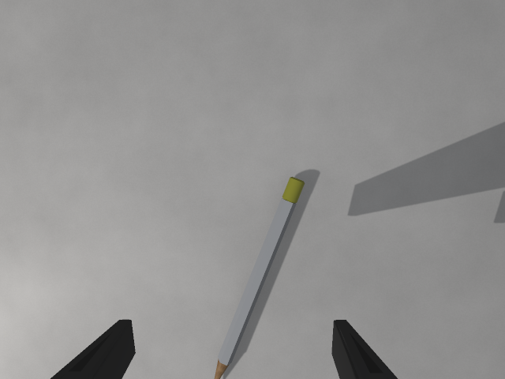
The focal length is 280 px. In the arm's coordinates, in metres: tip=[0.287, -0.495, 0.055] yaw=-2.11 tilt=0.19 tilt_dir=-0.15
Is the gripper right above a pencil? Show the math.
Pencil: at (259, 274)
Spot straight below the gripper: (250, 270)
Offset right in the picture: about 0.006 m
Offset up in the picture: about 0.001 m
Picture right, in the arm's axes = (cos(yaw), sin(yaw)) = (cos(-2.11), sin(-2.11)) = (-0.513, -0.858)
Picture up, in the arm's axes = (-sin(yaw), cos(yaw)) = (0.858, -0.513)
Move = offset right * picture right + offset up * picture up = 0.006 * (-0.513, -0.858) + 0.001 * (0.858, -0.513) = (-0.002, -0.006) m
New position = tip + move = (0.287, -0.495) + (-0.002, -0.006) = (0.285, -0.501) m
Distance to move = sqrt((-0.002)^2 + (-0.006)^2) = 0.006 m
Lined up (within 0.02 m)? 0.006 < 0.02, so yes
